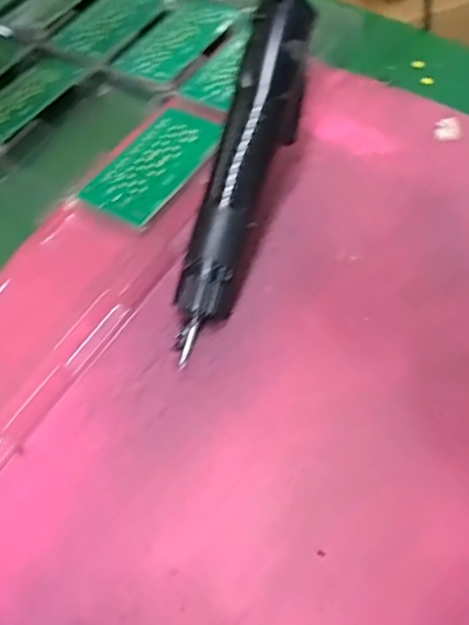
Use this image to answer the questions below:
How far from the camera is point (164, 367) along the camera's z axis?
318mm

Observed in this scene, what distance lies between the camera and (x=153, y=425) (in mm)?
301

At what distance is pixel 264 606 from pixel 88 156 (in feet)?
1.02

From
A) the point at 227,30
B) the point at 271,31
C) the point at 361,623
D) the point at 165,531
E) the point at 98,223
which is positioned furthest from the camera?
the point at 227,30

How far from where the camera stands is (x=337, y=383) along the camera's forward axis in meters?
0.30

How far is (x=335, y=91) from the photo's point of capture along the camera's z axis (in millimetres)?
416

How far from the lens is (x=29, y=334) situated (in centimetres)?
32.7

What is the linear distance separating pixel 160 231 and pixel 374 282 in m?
0.14

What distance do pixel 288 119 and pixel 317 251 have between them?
0.08 meters

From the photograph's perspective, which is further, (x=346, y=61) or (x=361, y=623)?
(x=346, y=61)

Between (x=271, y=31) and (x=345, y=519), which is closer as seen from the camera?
(x=345, y=519)

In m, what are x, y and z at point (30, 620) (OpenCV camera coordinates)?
(-0.098, 0.148, 0.255)

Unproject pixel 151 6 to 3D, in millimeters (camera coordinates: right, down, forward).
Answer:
(-72, -264, 472)

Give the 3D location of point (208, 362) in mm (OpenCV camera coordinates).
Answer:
(-15, 30, 318)

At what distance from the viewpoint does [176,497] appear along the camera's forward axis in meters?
0.28

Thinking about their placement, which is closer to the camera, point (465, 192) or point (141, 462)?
point (141, 462)

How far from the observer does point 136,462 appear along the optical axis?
0.29 metres

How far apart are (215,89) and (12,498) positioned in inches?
12.38

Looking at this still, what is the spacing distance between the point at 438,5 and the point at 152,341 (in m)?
0.97

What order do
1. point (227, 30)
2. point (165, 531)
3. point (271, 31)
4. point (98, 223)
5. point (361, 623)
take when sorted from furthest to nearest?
point (227, 30), point (98, 223), point (271, 31), point (165, 531), point (361, 623)

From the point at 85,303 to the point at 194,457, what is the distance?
12.0 cm

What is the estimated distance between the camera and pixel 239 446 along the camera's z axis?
11.54 inches

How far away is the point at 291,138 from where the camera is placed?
334 mm
